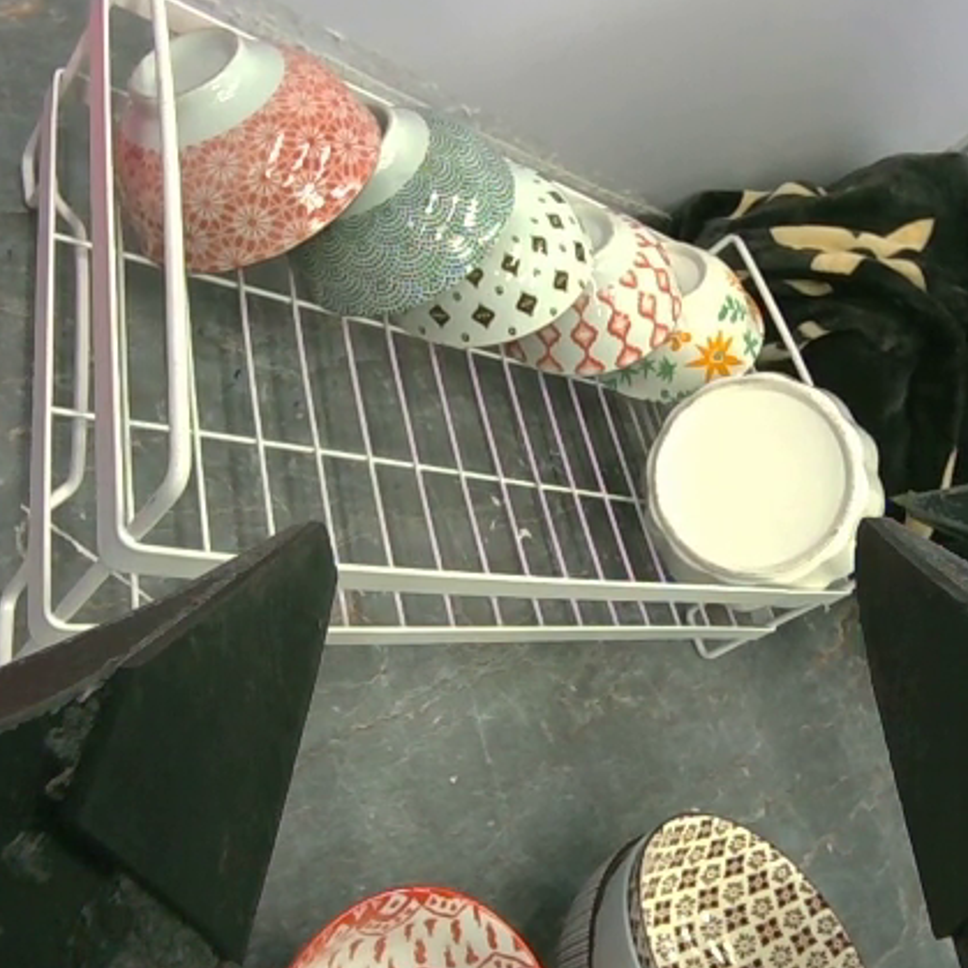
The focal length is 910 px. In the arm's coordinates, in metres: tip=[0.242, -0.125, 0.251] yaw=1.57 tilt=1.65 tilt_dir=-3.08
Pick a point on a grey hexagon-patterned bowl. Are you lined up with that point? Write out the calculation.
Grey hexagon-patterned bowl: pixel (386, 257)
Where the gripper would land if lowered straight down: (66, 912)
Offset right in the image ≈ 0.005 m
Offset up in the image ≈ 0.245 m
Image right, in the arm's axes = (cos(yaw), sin(yaw)) = (cos(1.57), sin(1.57)) = (0.001, 1.000)
Image up, in the arm's axes = (-sin(yaw), cos(yaw)) = (-1.000, 0.001)
Move = offset right * image right + offset up * image up = 0.005 * (0.001, 1.000) + 0.245 * (-1.000, 0.001) = (-0.245, 0.005) m
New position = tip + move = (0.242, -0.125) + (-0.245, 0.005) = (-0.003, -0.120) m
Length of the move = sqrt((-0.245)^2 + 0.005^2) = 0.245 m
Lined up (within 0.02 m)? 0.245 >= 0.02, so no
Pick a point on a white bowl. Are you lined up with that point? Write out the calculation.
White bowl: pixel (761, 472)
Where the gripper would land if lowered straight down: (66, 912)
Offset right in the image ≈ 0.231 m
Offset up in the image ≈ 0.239 m
Image right, in the arm's axes = (cos(yaw), sin(yaw)) = (cos(1.57), sin(1.57)) = (0.001, 1.000)
Image up, in the arm's axes = (-sin(yaw), cos(yaw)) = (-1.000, 0.001)
Move = offset right * image right + offset up * image up = 0.231 * (0.001, 1.000) + 0.239 * (-1.000, 0.001) = (-0.239, 0.231) m
New position = tip + move = (0.242, -0.125) + (-0.239, 0.231) = (0.003, 0.106) m
Length of the move = sqrt((-0.239)^2 + 0.231^2) = 0.332 m
Lined up (within 0.02 m)? 0.332 >= 0.02, so no
